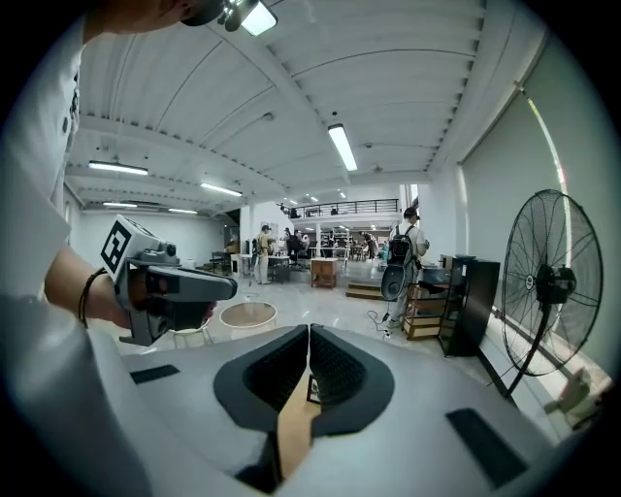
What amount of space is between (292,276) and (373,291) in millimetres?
2498

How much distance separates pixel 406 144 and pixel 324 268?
10.528 feet

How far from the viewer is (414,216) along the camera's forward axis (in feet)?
5.859

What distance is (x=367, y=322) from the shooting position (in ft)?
6.606

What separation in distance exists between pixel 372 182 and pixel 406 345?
3.411 meters

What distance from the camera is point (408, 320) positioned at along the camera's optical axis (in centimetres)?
163.5

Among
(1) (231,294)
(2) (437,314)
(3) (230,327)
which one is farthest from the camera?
(2) (437,314)

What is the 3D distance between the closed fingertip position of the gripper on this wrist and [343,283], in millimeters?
4039

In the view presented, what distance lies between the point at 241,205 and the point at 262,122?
3.797m

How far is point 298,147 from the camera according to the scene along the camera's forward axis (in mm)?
2278

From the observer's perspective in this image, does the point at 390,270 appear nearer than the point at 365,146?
Yes

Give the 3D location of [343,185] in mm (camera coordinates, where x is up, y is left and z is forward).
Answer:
(1713, -905, 3582)

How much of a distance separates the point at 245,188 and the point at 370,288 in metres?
4.524

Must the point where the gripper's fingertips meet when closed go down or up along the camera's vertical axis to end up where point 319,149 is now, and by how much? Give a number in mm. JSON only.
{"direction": "up", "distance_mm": 1927}

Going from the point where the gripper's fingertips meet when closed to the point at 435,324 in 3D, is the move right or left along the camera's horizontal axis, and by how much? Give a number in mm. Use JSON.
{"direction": "right", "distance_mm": 1661}

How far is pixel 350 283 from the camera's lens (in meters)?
3.487

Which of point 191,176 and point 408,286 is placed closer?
point 408,286

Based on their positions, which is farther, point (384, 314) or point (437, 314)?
point (384, 314)

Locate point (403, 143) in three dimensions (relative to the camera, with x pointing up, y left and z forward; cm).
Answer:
(187.3, -162.4, 192.2)

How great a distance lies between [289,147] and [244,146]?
81.1cm

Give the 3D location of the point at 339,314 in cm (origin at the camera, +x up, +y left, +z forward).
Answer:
(-108.9, -50.3, 233.1)

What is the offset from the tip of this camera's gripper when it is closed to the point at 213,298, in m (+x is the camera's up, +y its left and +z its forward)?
(-0.004, 0.107, 0.045)

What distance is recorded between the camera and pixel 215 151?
211.4cm

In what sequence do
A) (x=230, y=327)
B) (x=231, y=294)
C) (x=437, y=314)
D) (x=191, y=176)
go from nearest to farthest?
1. (x=231, y=294)
2. (x=230, y=327)
3. (x=437, y=314)
4. (x=191, y=176)

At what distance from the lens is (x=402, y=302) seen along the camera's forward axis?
1.800 metres

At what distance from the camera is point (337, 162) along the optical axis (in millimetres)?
2514

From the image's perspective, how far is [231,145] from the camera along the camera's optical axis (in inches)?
79.35
